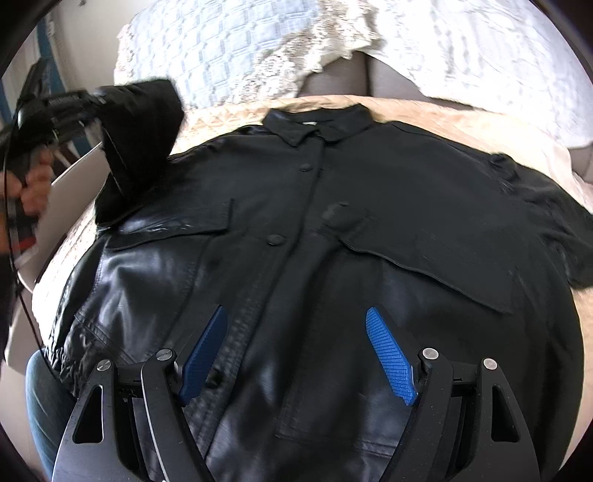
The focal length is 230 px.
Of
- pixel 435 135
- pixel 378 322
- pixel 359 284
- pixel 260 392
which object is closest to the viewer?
pixel 378 322

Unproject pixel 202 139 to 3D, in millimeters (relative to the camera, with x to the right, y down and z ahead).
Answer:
(-192, -227, 407)

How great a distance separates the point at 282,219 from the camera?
0.706 feet

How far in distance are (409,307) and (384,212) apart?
0.332 feet

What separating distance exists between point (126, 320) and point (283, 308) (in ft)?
0.49

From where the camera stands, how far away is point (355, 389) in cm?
11.9

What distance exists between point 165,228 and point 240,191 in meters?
0.10

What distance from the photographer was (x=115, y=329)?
157 millimetres

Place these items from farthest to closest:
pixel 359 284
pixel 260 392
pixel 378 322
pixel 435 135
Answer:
pixel 435 135 > pixel 359 284 > pixel 260 392 > pixel 378 322

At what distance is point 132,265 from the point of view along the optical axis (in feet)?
0.64

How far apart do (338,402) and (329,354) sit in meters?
0.03

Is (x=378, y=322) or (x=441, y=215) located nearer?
(x=378, y=322)

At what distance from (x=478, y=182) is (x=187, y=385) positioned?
1.018ft

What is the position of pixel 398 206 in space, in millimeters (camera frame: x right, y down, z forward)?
(103, -43, 209)

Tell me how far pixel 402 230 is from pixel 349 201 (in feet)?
0.21

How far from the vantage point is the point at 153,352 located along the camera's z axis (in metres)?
0.14

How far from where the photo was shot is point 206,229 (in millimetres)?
215

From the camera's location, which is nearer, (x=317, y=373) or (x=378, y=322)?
(x=378, y=322)

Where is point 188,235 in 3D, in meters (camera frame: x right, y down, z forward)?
(-0.106, -0.013, 0.211)

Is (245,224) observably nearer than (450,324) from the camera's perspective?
No

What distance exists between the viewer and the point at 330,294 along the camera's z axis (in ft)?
0.53

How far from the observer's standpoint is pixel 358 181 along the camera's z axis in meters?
0.24

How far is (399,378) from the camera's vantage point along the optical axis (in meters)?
0.07
